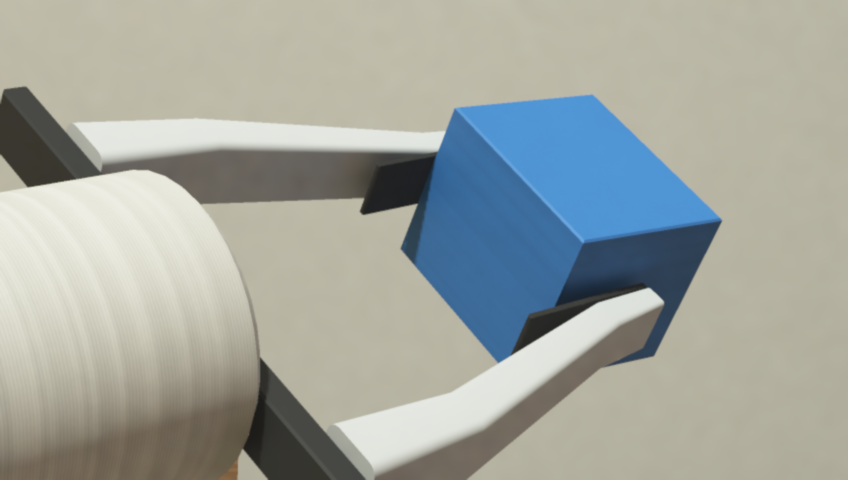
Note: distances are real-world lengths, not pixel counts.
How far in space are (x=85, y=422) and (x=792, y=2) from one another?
3.367m

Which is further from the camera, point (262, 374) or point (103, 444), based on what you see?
point (262, 374)

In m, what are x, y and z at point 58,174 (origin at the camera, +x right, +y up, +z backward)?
(-0.071, 0.013, -0.358)

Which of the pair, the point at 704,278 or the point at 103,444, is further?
the point at 704,278

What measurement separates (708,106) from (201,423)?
3276mm

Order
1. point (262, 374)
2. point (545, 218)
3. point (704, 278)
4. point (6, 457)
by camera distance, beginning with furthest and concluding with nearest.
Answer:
point (704, 278)
point (545, 218)
point (262, 374)
point (6, 457)

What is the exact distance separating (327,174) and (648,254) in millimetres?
70

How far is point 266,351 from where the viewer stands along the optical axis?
3.344m

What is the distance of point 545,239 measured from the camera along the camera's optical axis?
37.6 cm

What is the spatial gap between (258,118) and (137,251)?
2981 millimetres

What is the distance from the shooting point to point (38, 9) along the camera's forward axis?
3.124m

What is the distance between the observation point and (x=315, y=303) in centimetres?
335.6

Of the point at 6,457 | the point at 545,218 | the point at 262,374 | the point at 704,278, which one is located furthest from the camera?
the point at 704,278

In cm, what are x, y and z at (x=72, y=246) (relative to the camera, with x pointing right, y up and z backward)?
(-5.7, -0.1, -29.9)

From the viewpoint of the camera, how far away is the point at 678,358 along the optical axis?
3.593 metres

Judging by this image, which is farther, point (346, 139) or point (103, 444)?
point (346, 139)

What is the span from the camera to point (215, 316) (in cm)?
30.8

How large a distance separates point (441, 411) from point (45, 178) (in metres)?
0.094

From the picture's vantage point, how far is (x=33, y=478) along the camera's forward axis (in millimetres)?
289

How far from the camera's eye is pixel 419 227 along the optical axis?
1.340 feet

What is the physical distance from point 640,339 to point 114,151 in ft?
0.378

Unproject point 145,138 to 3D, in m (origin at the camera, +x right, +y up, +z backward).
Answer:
(-0.055, 0.020, -0.366)

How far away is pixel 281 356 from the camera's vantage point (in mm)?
3354
